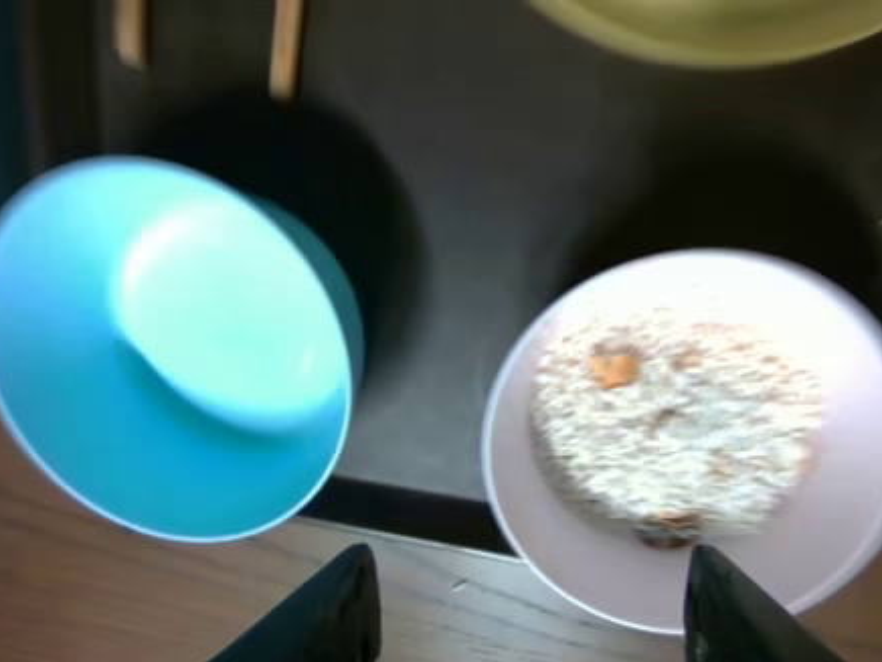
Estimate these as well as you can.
Seen from the wrist camera, the light-blue bowl seen at (195, 468) is offset from the fingertips by 11.9 centimetres to the left.
Measured from the camera, the yellow plate seen at (713, 33) is 19.0 centimetres away.
The white bowl seen at (622, 577) is positioned to the gripper's right.
In the photo, the yellow plate seen at (713, 33) is found to the right of the gripper.
Relative to the camera, the black tray seen at (496, 158) sits at a depth of 21.3 centimetres.
The lateral shift required before the jaws line up with the black tray seen at (496, 158) is 1.0 centimetres to the left.
Depth-wise, along the approach, the white bowl seen at (622, 577) lies in front of the fingers by 9.8 centimetres.
